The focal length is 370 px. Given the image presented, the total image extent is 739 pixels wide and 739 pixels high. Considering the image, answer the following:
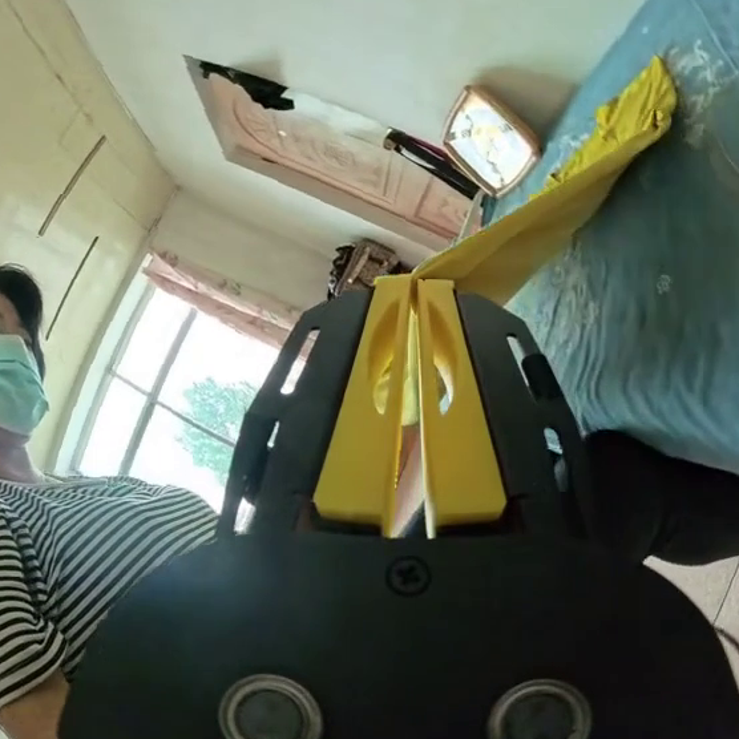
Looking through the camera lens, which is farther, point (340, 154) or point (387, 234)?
point (387, 234)

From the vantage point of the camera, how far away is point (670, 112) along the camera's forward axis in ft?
1.19

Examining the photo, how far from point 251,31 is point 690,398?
72.90 inches

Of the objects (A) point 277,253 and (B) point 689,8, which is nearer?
(B) point 689,8

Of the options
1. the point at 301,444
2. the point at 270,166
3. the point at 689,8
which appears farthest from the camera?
the point at 270,166

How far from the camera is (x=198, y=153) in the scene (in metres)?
2.51

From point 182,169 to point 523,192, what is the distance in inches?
127.50

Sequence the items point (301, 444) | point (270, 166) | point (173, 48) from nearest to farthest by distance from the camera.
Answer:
point (301, 444) → point (173, 48) → point (270, 166)

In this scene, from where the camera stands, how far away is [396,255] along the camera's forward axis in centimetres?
277.3

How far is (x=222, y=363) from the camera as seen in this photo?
3730 mm

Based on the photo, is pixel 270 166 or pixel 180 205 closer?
pixel 270 166

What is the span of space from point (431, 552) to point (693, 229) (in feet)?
1.61

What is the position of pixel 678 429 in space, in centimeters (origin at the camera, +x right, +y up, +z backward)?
(31.2, -8.0, -30.1)

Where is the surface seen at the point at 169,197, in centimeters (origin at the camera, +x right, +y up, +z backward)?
(-218.6, 170.1, -336.0)

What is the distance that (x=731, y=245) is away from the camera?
9.82 inches

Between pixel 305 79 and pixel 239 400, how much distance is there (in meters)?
3.09

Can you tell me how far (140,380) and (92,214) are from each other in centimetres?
184.7

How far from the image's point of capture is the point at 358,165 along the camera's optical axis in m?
1.98

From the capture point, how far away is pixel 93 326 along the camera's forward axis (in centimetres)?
335.1

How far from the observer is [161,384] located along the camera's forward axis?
12.230 ft

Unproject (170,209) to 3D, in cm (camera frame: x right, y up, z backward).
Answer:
(-215.2, 157.0, -338.3)

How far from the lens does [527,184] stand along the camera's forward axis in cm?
109.1

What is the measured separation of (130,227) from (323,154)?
2.36m
